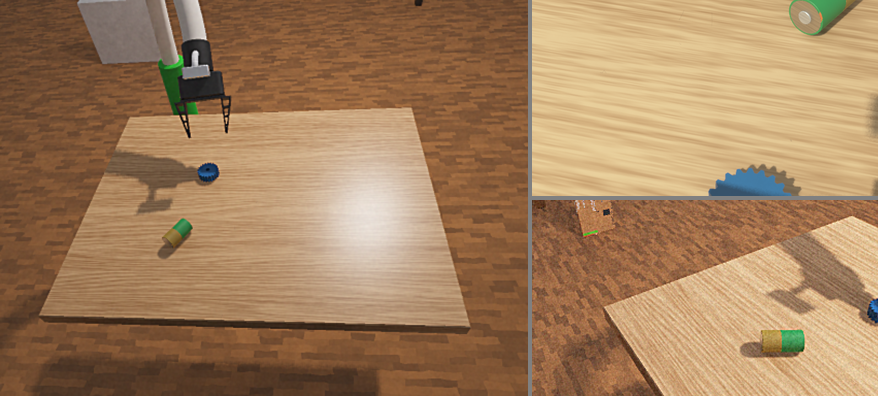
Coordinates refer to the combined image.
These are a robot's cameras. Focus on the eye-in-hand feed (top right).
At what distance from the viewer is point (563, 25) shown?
322mm

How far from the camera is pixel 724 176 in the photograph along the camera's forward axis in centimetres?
24.0

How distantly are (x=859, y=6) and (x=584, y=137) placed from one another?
257 millimetres

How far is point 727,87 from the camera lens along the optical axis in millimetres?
282

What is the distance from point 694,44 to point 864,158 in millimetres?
155

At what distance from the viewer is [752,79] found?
286 mm

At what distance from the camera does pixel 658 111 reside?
10.66 inches

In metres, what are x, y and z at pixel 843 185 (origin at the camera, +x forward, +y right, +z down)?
(0.235, 0.088, 0.056)

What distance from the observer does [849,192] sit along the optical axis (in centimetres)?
23.2

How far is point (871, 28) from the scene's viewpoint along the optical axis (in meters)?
0.316

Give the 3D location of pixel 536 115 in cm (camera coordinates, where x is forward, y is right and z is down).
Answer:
(27.1, -11.8, 1.2)

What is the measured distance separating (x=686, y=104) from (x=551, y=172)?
10.0cm

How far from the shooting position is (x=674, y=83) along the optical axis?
285mm

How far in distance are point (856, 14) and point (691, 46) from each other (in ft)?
0.488
